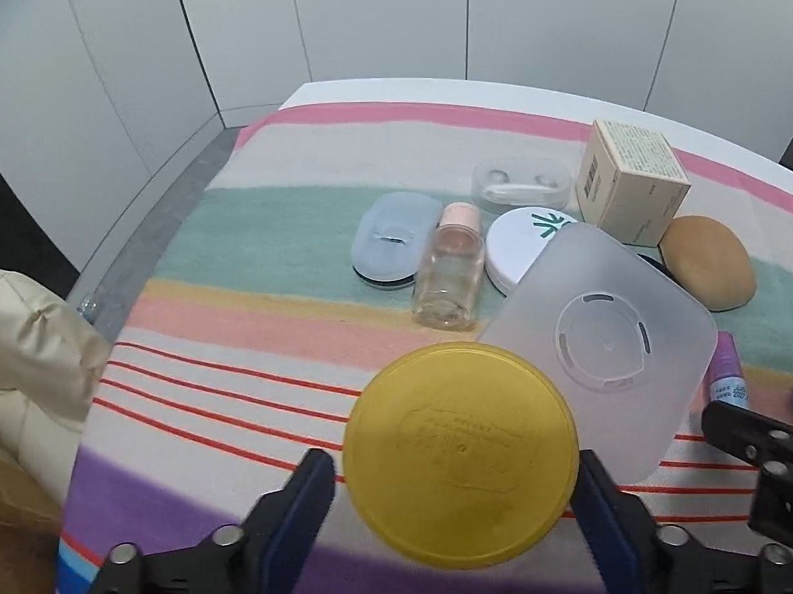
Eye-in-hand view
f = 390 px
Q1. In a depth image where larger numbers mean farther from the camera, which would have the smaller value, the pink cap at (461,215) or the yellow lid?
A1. The yellow lid

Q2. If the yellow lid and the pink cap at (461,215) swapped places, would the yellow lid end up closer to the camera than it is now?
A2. No

